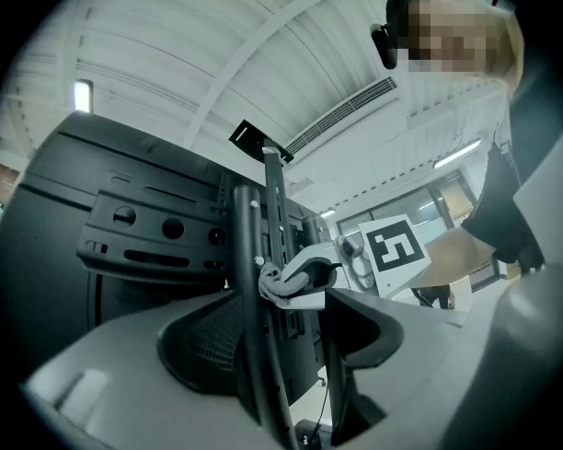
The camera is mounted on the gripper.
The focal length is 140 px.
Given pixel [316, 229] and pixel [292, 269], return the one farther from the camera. pixel [316, 229]
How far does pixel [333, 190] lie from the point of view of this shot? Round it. 290 cm
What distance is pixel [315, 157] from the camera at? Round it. 155 cm
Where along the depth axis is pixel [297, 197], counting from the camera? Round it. 291 cm
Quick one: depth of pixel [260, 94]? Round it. 105 cm
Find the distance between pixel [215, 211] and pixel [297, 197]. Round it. 278 cm
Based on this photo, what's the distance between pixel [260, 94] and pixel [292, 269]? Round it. 160 cm
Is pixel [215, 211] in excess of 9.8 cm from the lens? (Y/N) Y
